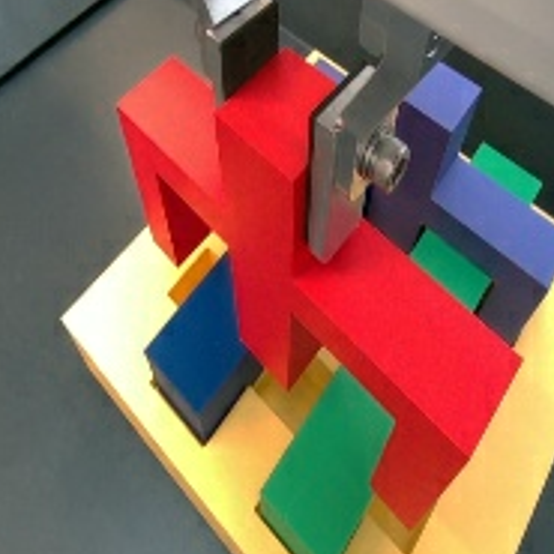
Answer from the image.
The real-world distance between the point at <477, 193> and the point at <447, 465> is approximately 14 cm.
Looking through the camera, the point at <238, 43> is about 13 cm away.
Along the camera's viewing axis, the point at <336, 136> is 11 cm out.
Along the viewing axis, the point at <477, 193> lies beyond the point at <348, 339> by 10 cm.
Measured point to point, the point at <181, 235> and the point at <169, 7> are 29 cm apart.
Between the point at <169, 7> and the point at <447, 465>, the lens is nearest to the point at <447, 465>.
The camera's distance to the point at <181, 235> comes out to 23 cm.
